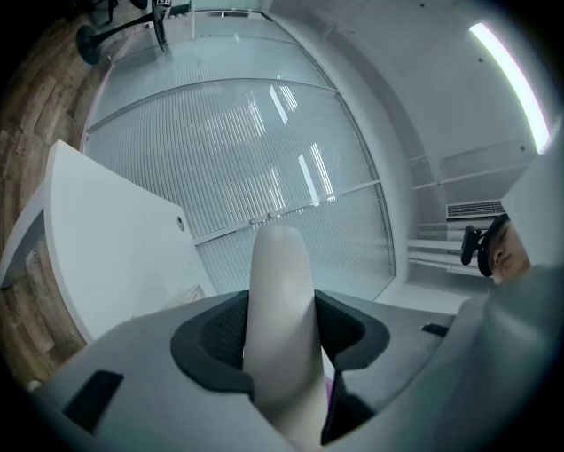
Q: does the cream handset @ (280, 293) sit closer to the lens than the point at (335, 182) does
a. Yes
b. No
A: a
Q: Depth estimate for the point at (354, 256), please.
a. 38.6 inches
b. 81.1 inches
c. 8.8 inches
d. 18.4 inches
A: a
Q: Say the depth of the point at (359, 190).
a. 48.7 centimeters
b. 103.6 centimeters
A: b
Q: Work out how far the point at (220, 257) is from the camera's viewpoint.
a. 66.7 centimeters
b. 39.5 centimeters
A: a
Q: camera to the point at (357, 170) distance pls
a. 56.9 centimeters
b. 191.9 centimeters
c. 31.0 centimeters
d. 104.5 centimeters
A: d
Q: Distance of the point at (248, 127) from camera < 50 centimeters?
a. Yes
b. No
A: b
